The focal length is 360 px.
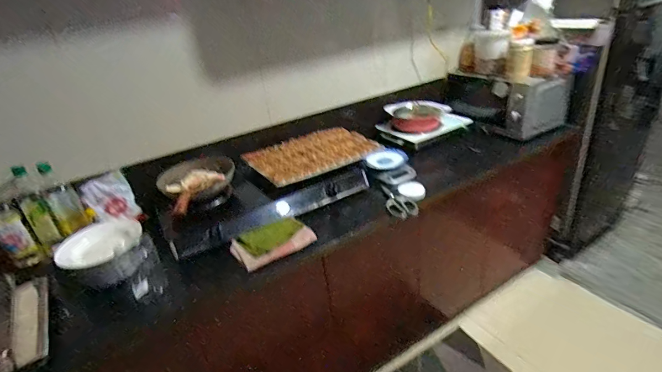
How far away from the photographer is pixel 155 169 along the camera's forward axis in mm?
1355

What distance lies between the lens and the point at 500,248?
5.882 feet

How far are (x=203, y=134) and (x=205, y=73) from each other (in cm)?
37.2

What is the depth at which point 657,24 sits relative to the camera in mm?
1593

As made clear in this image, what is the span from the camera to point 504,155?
5.349 ft

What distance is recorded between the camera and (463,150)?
1.647m

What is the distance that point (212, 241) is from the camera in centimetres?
110.5

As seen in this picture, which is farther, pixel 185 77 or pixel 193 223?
pixel 185 77

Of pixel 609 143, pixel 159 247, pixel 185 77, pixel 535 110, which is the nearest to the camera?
pixel 159 247

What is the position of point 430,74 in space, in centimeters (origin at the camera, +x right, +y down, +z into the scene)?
(50.8, -56.7, 184.9)

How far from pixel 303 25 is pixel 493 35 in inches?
32.63

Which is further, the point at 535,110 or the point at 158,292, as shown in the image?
the point at 535,110

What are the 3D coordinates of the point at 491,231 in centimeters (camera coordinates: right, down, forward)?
(77.3, 22.0, 174.9)

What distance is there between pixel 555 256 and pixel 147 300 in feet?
6.686

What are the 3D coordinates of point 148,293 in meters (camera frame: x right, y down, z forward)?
(-0.519, 0.306, 1.032)

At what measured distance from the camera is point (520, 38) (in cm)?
147.7

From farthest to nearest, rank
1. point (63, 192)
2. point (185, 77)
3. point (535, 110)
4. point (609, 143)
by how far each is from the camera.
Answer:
point (609, 143) > point (535, 110) > point (185, 77) > point (63, 192)

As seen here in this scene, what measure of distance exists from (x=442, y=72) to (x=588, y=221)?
3.692ft

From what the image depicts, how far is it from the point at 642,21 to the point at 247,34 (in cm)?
168.4

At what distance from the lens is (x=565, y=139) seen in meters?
1.704

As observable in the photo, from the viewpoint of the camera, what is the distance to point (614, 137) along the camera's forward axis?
5.889 feet

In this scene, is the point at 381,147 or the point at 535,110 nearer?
the point at 381,147

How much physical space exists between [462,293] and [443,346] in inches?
10.65
